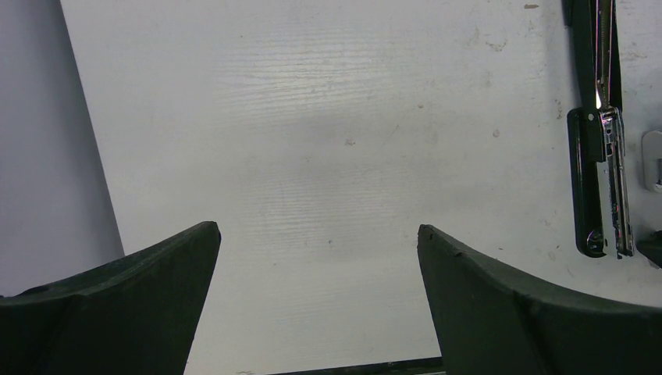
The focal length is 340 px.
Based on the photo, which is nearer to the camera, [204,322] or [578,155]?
[578,155]

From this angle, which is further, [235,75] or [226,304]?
[226,304]

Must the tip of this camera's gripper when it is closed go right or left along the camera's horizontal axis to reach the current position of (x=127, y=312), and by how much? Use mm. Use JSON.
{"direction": "left", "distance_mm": 45}

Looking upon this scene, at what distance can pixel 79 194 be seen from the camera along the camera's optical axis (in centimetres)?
31.5

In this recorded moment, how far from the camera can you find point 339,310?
0.353m

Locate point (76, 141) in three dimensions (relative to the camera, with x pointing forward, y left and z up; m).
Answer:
(0.304, 0.230, 0.045)

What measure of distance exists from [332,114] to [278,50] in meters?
0.072

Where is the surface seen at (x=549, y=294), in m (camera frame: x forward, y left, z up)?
(0.073, -0.048, -0.022)

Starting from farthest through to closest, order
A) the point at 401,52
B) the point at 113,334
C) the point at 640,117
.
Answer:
1. the point at 640,117
2. the point at 401,52
3. the point at 113,334

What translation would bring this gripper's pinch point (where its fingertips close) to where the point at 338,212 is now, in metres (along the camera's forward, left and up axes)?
(0.178, -0.014, -0.003)

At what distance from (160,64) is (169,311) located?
257 mm

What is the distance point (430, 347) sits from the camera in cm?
36.8

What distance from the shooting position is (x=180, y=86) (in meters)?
0.296

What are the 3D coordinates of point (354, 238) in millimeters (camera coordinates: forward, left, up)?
(334, -25, -46)

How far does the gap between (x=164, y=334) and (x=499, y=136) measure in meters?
0.314

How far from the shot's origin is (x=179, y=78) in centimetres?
29.4

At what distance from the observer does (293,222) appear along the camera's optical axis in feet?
1.079

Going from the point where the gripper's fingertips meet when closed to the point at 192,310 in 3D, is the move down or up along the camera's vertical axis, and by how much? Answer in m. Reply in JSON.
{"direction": "down", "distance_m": 0.026}

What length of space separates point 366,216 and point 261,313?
5.92 inches

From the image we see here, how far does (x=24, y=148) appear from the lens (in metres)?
0.301

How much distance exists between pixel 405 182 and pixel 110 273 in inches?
10.66

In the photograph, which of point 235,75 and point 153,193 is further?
point 153,193

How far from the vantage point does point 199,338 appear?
357 mm

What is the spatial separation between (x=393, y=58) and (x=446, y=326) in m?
0.245

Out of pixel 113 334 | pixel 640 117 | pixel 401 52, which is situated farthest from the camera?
pixel 640 117

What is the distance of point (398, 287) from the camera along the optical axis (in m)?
0.349

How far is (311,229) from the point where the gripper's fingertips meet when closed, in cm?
18.3
